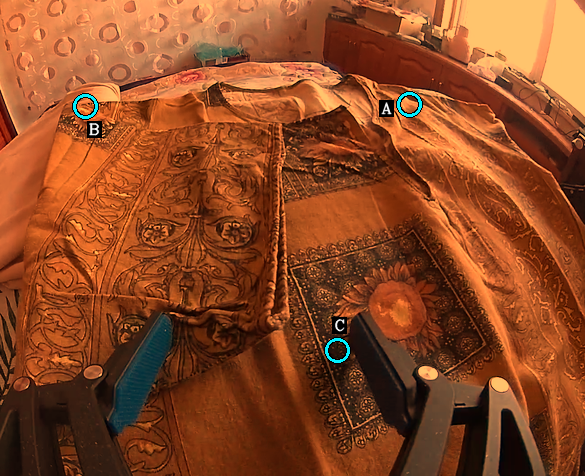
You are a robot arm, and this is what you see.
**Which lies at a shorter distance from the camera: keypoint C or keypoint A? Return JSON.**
{"value": "keypoint C"}

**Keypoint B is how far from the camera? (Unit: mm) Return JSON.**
{"value_mm": 176}

